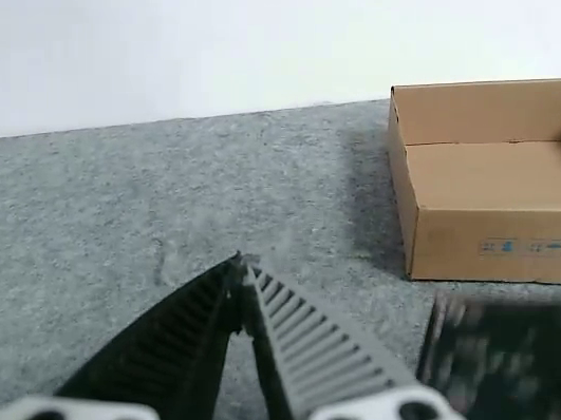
Input: Which is the more distant of point (543, 275) and point (3, 172)?
A: point (543, 275) B: point (3, 172)
Output: B
Input: please estimate depth for point (187, 35)
A: 18.1 centimeters B: 63.2 centimeters C: 27.5 centimeters D: 41.7 centimeters
Output: D
Input: How far off is point (543, 275) from point (101, 390)?
A: 93.5 centimeters B: 48.0 centimeters C: 24.7 centimeters
Output: C
